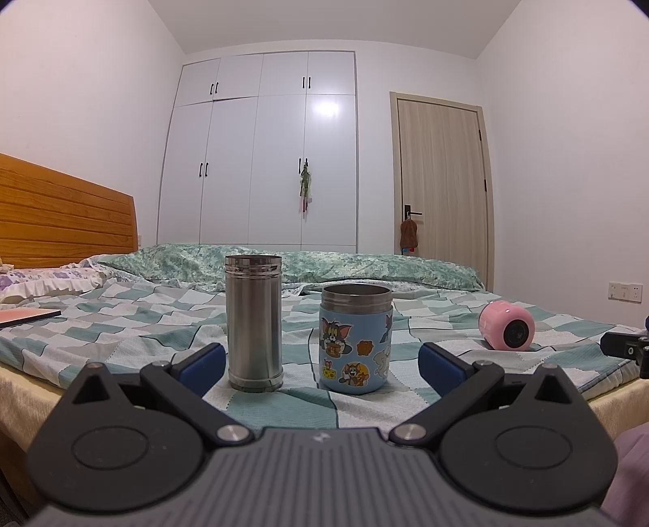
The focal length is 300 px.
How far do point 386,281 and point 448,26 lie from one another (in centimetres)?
257.1

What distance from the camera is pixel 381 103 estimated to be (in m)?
2.35

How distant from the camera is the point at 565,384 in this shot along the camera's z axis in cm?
6.7

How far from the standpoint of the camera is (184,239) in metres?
2.40

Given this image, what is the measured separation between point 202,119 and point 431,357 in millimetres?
2875

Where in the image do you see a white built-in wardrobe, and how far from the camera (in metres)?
(264, 154), 2.368 metres

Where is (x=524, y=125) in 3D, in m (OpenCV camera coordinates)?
(1.569, -1.124, 1.794)

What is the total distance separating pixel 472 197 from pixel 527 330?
2324 mm

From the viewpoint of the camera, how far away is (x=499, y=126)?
2158mm

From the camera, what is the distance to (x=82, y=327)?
45.8 cm

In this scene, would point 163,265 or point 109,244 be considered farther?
point 109,244

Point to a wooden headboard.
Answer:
[61, 214]

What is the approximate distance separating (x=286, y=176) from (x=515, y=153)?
1916mm

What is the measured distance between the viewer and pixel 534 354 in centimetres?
35.9

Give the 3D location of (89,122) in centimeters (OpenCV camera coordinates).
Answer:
(-149.3, -94.0, 132.7)

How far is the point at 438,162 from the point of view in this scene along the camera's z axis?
2.37 m

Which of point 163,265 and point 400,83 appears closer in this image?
point 163,265

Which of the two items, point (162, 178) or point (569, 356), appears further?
point (162, 178)

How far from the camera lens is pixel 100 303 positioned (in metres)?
0.68
